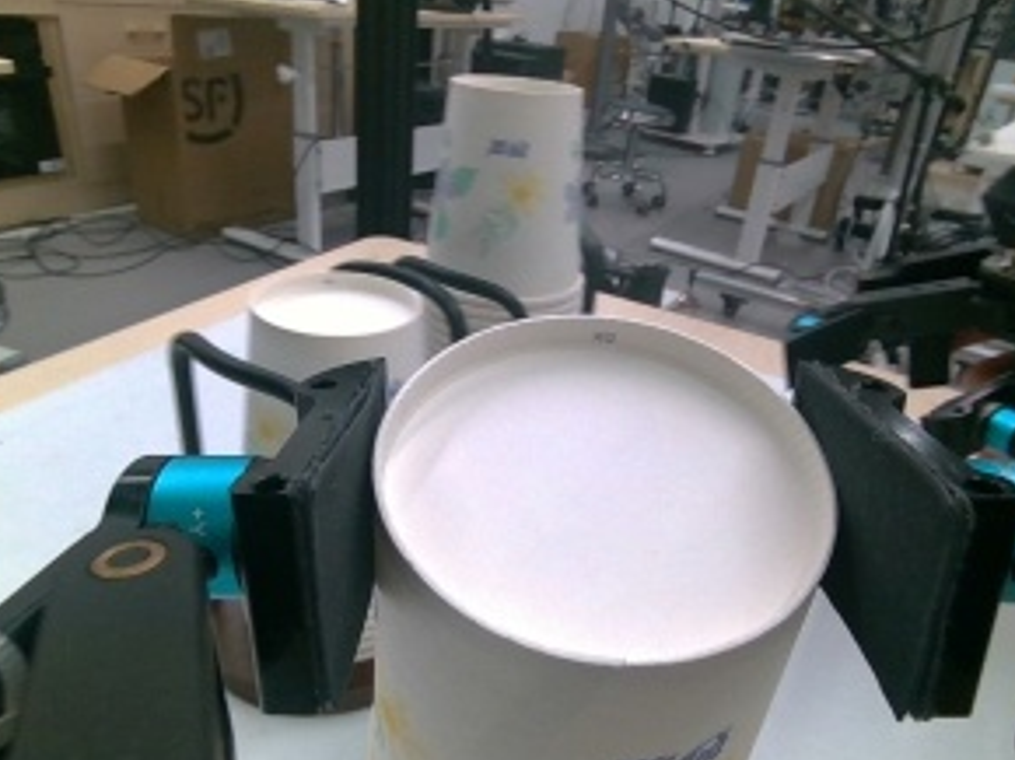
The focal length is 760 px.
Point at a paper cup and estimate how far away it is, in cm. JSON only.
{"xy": [509, 208], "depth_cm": 29.6}
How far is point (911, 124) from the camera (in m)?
1.644
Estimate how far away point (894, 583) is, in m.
0.079
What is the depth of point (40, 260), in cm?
214.8
